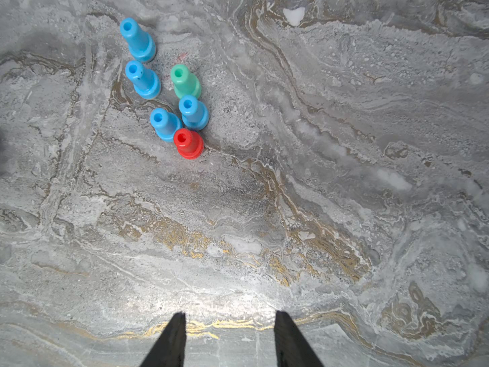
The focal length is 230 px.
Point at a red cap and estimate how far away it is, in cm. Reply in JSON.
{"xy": [189, 142], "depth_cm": 20.0}
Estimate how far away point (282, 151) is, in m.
0.227
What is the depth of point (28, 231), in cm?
24.7
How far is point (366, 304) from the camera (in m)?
0.217
